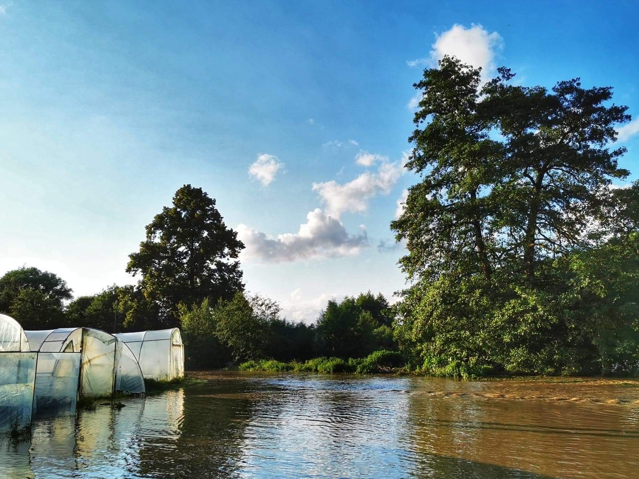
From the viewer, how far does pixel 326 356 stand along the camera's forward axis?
40933mm

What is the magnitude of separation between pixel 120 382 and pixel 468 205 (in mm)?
20038

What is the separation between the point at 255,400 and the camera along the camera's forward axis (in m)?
19.5

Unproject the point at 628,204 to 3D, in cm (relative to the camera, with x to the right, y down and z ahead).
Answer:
(1695, -190, 2787)

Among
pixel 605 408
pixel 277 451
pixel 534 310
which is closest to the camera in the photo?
pixel 277 451

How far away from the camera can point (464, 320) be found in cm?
2895

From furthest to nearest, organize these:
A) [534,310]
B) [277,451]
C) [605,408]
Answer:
1. [534,310]
2. [605,408]
3. [277,451]

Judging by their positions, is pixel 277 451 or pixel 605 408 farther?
pixel 605 408

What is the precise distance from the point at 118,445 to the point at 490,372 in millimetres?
24093

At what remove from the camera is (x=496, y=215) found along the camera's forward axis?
28187mm

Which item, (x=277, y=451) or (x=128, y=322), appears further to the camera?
(x=128, y=322)

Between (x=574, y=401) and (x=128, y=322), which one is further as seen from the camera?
(x=128, y=322)

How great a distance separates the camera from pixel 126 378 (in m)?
20.3

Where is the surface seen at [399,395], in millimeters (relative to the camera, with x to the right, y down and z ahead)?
(3387, 6588, 21151)

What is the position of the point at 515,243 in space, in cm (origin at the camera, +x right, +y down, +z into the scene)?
(1119, 25, 2888)

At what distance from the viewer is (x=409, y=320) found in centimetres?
3183

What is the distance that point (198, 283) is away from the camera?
5673cm

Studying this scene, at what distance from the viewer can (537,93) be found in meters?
28.9

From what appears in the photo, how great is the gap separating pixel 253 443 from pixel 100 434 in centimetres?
395

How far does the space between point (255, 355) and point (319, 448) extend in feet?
109

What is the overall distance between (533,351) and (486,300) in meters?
3.73

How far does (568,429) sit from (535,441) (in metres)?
2.03

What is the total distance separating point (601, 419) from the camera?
45.7 feet
